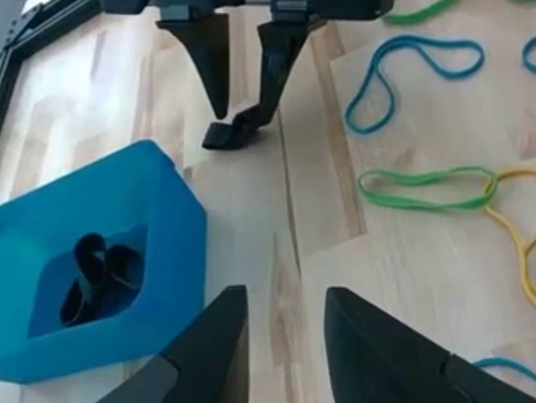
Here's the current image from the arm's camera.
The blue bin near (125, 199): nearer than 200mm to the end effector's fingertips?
Nope
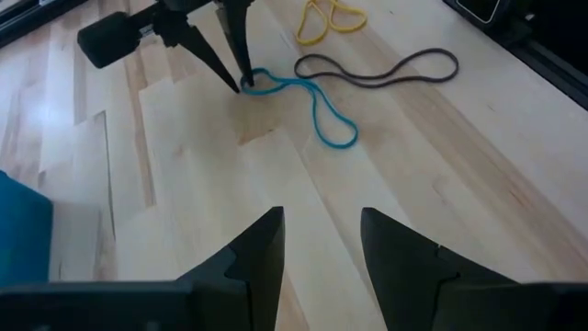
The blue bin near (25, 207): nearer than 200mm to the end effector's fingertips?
Nope
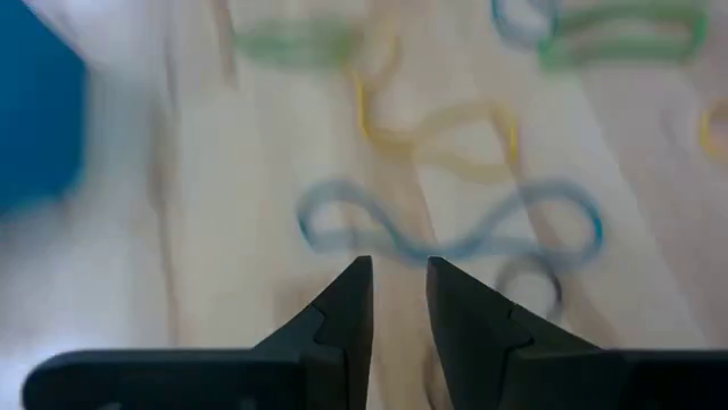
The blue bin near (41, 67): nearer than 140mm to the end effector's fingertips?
Nope
